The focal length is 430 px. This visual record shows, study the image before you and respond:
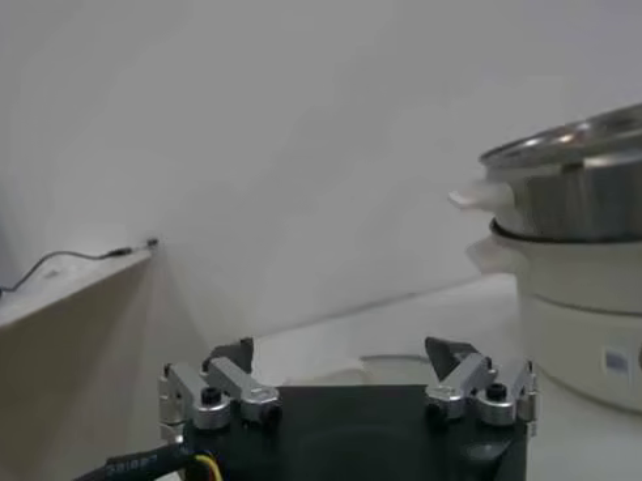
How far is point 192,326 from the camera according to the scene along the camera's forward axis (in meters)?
0.776

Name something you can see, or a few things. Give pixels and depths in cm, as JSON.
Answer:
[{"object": "steamer", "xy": [628, 164], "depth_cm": 28.0}]

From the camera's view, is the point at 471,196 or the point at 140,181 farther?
the point at 140,181

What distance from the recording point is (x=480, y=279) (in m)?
0.722

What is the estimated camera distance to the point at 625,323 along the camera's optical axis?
30.9 cm

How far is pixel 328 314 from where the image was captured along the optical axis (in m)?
0.756

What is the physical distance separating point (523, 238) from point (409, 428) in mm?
265

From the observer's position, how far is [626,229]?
0.950 ft

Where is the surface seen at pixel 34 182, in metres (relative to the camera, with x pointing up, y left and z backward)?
(0.102, 0.505, -0.748)

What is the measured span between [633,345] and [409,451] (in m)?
0.261

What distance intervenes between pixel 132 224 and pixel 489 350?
1.978 feet

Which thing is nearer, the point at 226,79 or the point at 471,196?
the point at 471,196

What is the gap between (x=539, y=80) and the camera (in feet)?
2.191

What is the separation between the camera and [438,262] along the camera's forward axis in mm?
729

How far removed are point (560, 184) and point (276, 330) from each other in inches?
21.81

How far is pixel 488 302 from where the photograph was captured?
621 mm

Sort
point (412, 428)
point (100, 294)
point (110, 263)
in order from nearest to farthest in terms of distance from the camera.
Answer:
point (412, 428), point (110, 263), point (100, 294)

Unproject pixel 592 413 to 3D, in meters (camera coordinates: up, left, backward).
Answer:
(-0.140, -0.220, -0.347)
